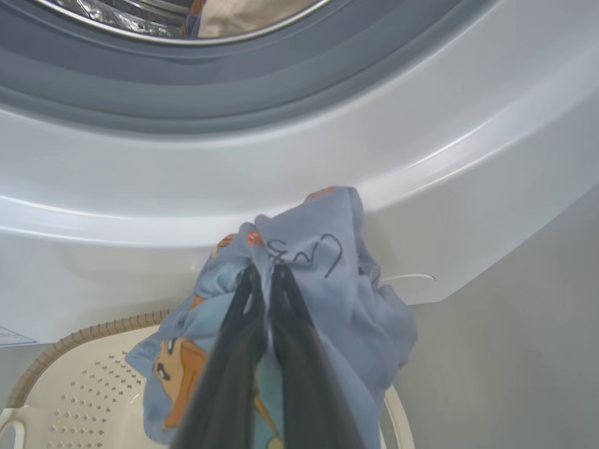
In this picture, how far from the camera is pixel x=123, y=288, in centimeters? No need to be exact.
I'd say 24 centimeters.
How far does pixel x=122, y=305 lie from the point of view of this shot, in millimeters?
271 millimeters, roughly.
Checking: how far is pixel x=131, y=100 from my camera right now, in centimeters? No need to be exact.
The camera is 14 centimeters from pixel x=131, y=100.
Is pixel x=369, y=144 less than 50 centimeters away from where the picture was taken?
Yes
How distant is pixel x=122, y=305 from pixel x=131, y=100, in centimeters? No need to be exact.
Around 21 centimeters.
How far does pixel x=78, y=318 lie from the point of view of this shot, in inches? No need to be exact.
Looks like 11 inches.
